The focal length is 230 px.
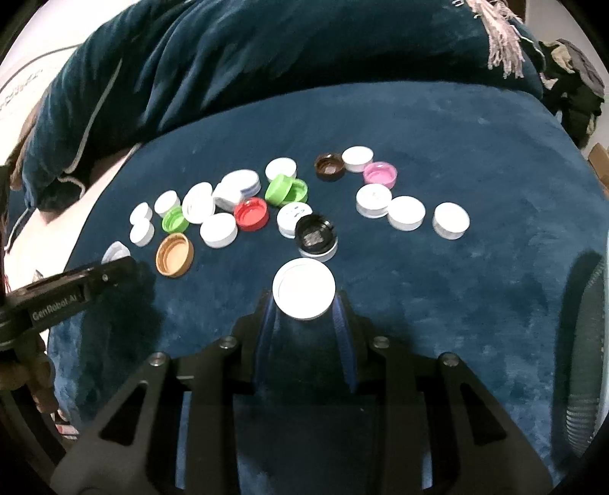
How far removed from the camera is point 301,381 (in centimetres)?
12.6

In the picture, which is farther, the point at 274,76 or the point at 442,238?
the point at 274,76

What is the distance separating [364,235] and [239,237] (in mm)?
101

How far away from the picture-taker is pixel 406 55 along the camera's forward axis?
282mm

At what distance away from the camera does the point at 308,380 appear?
0.126m

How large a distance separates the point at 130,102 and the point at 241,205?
0.358m

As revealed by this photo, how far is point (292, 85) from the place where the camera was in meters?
0.336

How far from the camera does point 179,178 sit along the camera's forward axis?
0.263 m

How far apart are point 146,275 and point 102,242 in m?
0.128

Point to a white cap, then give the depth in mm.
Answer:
(303, 288), 114 mm

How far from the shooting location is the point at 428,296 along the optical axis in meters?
0.140

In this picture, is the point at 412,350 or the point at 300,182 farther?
the point at 300,182

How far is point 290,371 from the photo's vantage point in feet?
0.428

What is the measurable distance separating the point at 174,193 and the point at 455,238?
0.272m

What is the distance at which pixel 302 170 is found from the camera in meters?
0.229

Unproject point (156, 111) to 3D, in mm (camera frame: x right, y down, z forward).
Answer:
(-269, -245, 322)

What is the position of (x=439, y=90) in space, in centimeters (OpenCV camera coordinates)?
(25.2, -27.7, 30.3)

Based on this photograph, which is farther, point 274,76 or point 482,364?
point 274,76
